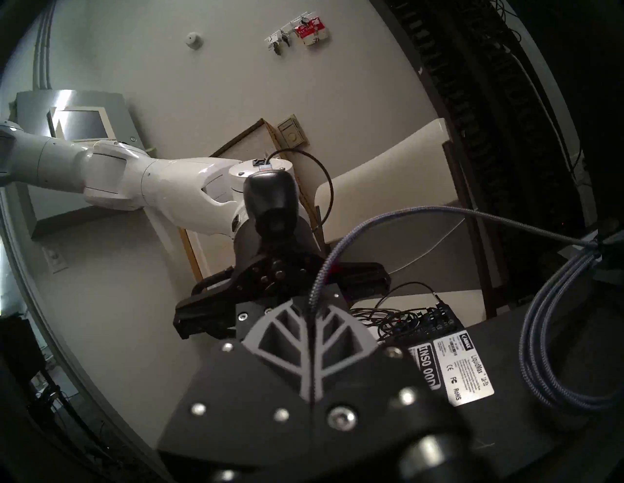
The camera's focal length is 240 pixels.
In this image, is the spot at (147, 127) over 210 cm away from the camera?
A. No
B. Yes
A
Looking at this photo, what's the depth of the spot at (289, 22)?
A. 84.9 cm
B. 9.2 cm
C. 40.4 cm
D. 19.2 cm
A
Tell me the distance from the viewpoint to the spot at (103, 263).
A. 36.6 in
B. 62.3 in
A
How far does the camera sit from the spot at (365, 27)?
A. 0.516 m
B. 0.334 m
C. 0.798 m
C
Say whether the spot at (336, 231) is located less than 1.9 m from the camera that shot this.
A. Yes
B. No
A
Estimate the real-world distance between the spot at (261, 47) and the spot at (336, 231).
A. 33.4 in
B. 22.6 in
A
